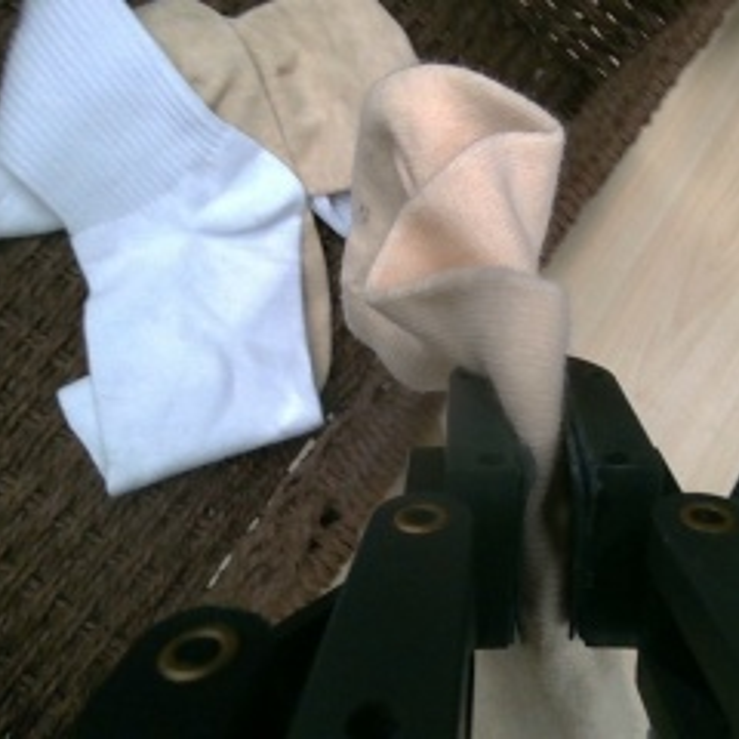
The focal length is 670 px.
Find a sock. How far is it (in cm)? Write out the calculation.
Position in the image: (173, 201)
Edge pixels: (74, 247), (301, 188)
Apparent span = sqrt((301 - 74)^2 + (247 - 188)^2) = 235 px
Physical span: about 8.6 cm
Depth = focal length * physical span / apparent span = 670 * 8.6 / 235 = 24.5 cm
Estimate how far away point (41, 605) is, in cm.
24.4
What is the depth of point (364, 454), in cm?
19.7
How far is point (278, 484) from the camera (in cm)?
26.6
